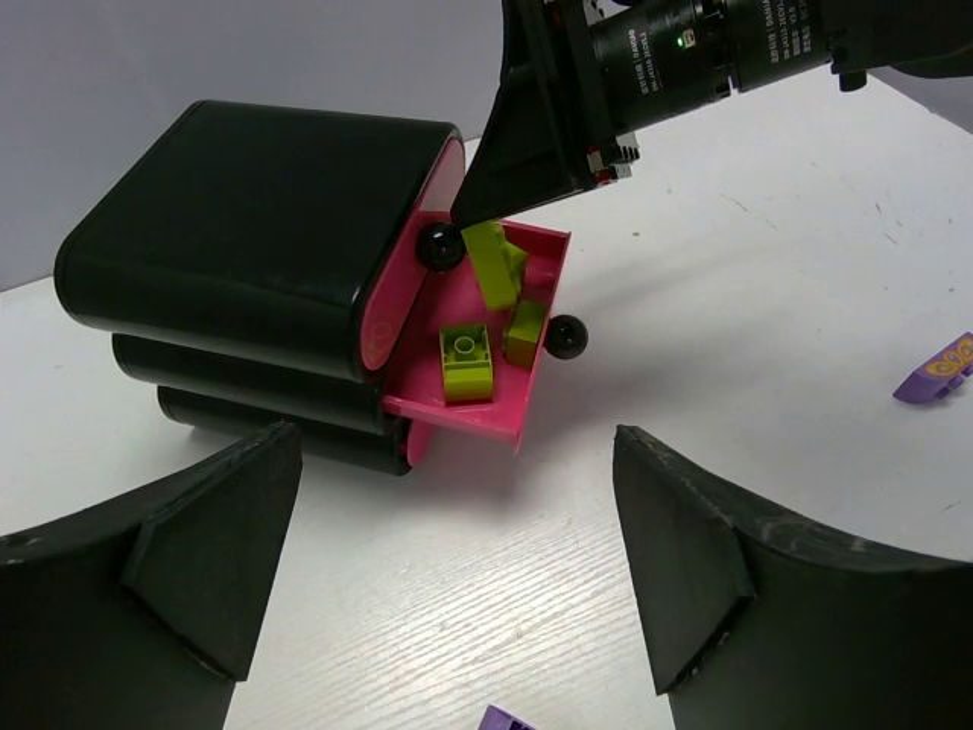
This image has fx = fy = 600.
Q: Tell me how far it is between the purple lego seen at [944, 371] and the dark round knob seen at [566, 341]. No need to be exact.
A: Approximately 28 cm
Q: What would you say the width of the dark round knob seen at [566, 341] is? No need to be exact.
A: Approximately 3 cm
